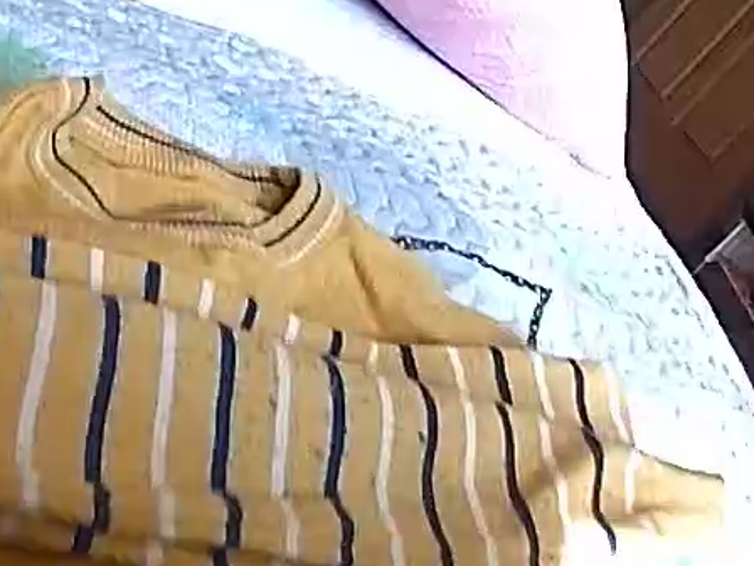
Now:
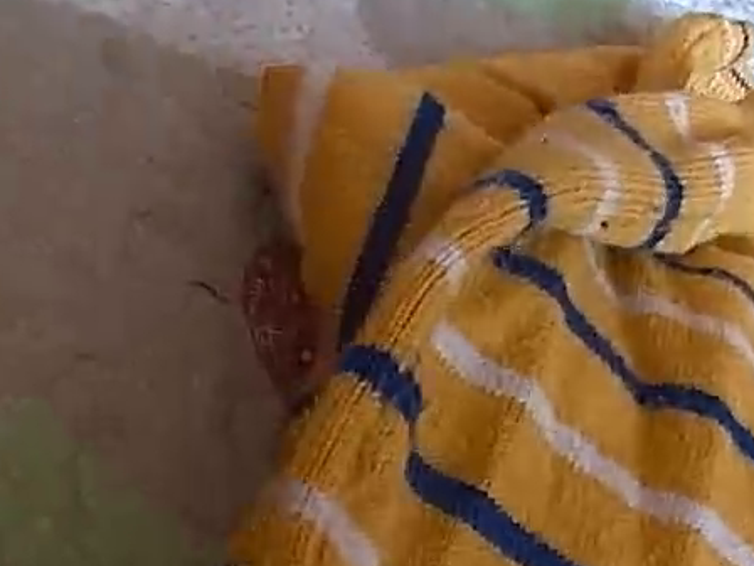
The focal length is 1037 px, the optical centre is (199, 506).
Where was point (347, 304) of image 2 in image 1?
out of view
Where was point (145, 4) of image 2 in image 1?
out of view
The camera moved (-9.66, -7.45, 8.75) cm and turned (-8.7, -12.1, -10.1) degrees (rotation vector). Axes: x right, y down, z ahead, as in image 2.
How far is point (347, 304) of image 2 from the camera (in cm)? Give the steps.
Same point in image 1: out of view, so can't triangulate
Depth ≈ 16.6 cm
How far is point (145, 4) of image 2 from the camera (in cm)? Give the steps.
Same point in image 1: out of view, so can't triangulate
Depth ≈ 20.4 cm
